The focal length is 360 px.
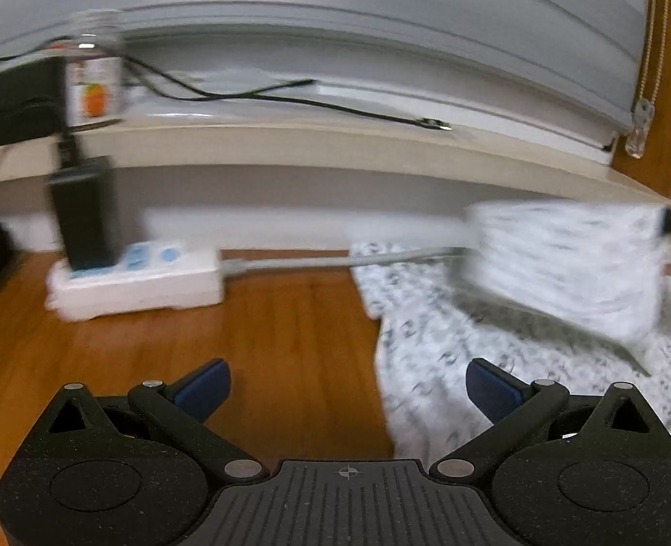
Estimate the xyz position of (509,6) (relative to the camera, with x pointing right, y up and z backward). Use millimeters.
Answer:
(182, 285, -274)

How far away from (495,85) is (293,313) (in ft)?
1.096

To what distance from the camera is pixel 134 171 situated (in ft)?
0.819

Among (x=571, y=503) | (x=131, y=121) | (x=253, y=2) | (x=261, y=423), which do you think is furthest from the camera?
(x=253, y=2)

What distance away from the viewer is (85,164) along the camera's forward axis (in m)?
0.183

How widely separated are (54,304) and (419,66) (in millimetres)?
387

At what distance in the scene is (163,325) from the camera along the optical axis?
21.6 cm

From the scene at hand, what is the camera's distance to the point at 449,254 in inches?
11.95

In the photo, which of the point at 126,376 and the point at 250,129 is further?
the point at 250,129

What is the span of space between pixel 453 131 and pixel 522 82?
0.474 feet

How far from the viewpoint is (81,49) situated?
0.167 metres

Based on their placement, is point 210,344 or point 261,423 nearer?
point 261,423

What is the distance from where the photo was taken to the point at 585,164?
0.359m

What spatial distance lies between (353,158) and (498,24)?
24.6 cm

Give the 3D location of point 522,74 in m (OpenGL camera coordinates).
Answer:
(0.202, 0.218, -0.316)

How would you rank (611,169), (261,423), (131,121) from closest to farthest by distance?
(261,423) < (131,121) < (611,169)

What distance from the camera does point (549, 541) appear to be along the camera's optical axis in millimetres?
37

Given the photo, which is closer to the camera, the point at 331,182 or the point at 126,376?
the point at 126,376

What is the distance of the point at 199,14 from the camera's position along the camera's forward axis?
243 millimetres

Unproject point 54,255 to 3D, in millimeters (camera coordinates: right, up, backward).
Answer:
(-260, 16, -262)

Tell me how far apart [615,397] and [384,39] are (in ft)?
1.084

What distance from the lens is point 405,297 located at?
253 mm

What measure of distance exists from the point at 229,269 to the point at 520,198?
28.1 cm
